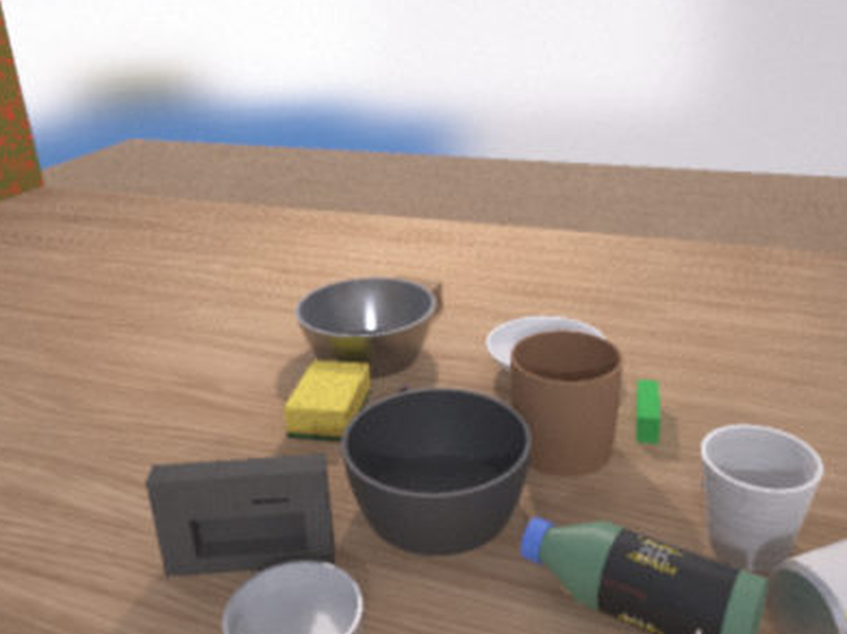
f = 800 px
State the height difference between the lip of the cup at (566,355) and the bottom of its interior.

Approximately 9.1 cm.

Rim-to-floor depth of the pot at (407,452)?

Approximately 6.0 cm.

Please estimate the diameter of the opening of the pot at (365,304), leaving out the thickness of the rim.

Approximately 14.7 cm.

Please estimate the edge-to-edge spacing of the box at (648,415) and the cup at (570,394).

Approximately 2.1 cm.

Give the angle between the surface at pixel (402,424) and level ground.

Approximately 79°.

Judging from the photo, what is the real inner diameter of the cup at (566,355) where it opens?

Approximately 9.1 cm.

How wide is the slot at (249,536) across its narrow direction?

Approximately 3.6 cm.

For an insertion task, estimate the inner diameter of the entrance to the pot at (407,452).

Approximately 14.3 cm.

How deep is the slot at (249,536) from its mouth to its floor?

Approximately 1.7 cm.

